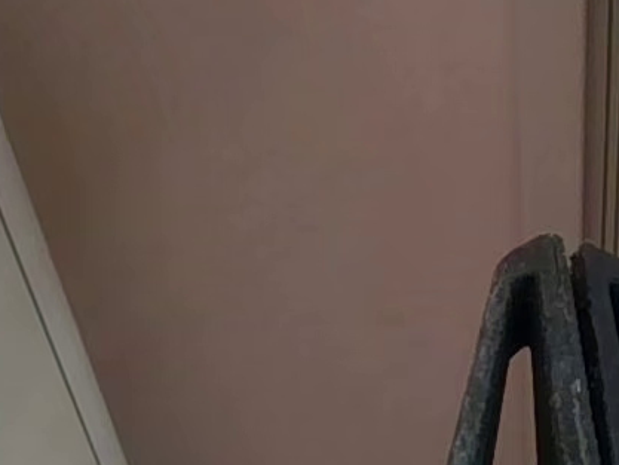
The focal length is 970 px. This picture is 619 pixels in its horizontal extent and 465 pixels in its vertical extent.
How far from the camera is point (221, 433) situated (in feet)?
2.26

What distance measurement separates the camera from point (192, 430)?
69.3 centimetres

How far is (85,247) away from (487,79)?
0.27m

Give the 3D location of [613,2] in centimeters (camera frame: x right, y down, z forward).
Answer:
(13.4, -10.1, 41.6)

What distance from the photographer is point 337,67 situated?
1.747ft

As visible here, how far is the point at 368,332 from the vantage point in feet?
2.03

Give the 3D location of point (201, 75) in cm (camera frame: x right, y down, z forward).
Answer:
(-5.6, -8.4, 55.1)

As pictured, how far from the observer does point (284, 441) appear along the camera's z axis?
68.2 cm

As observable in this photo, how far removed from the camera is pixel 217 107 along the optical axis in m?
0.56

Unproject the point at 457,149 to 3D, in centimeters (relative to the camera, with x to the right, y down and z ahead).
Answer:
(8.5, -4.6, 54.1)

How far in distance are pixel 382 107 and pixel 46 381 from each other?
22.3 cm

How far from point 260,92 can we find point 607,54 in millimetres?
201

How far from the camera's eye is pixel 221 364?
0.66 m

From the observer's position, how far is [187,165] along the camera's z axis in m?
0.58

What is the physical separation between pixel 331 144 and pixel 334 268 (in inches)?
3.26

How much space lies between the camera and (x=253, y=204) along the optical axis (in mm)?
587
